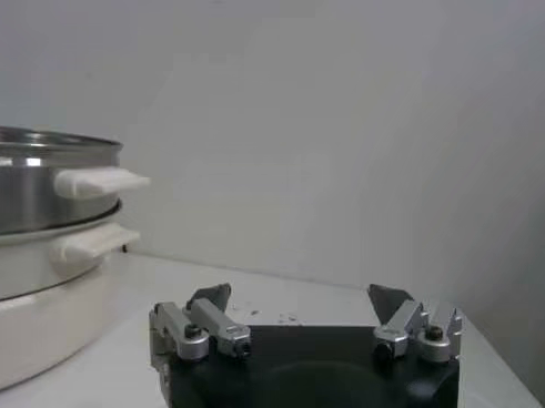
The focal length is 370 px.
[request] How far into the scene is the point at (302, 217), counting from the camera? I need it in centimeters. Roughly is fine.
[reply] 65 cm
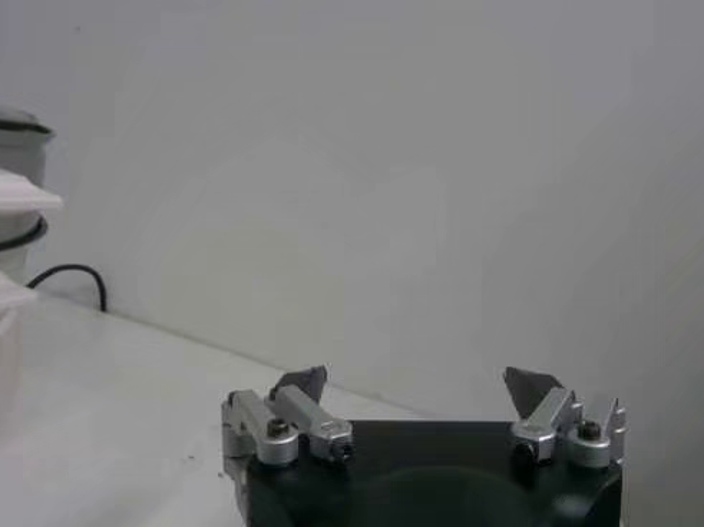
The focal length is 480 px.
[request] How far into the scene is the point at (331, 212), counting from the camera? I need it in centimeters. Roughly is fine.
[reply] 53 cm
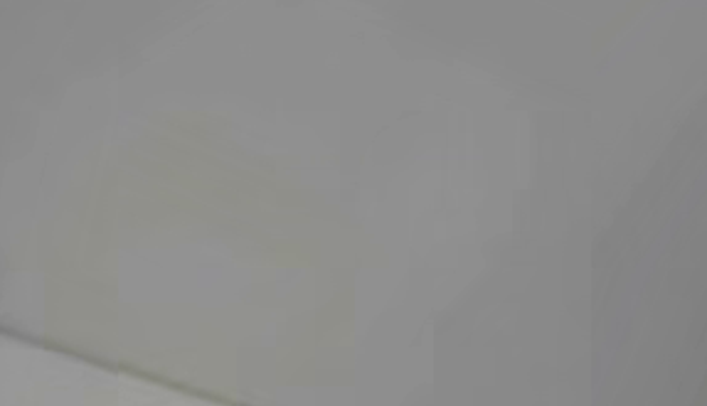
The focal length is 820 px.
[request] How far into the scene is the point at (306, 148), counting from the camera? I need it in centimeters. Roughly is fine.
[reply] 54 cm
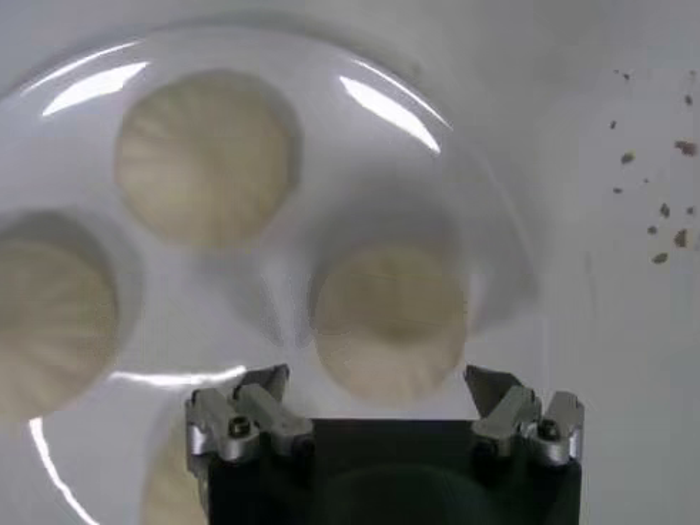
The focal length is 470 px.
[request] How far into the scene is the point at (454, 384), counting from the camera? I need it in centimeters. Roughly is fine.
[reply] 26 cm
